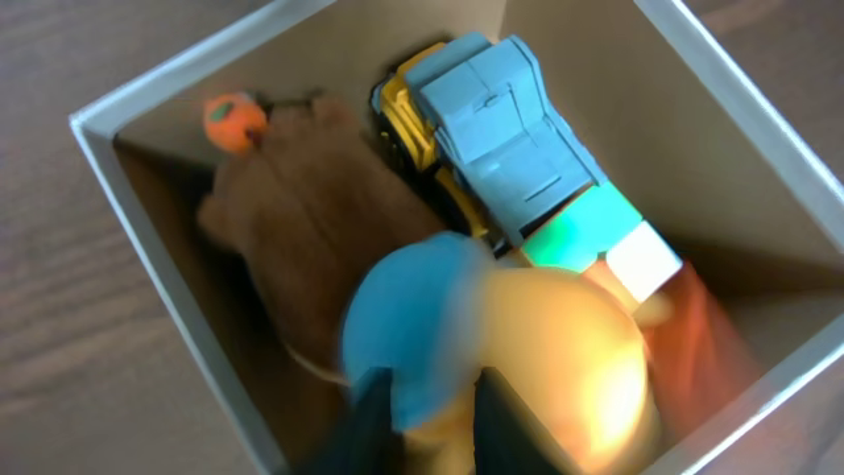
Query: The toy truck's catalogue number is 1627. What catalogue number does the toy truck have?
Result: The toy truck's catalogue number is 1627.
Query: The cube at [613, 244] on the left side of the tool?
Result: no
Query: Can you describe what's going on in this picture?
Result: An open box on a dark wooden surface holds a jumble of toys, including a brown plush, a blue and yellow truck and some colourful blocks. A rounded blue and yellow-orange object is close to the camera, and dark gripper fingers show blurrily at the bottom edge.
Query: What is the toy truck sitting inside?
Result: The toy truck is inside an open box.
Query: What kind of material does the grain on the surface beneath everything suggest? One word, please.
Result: Wood
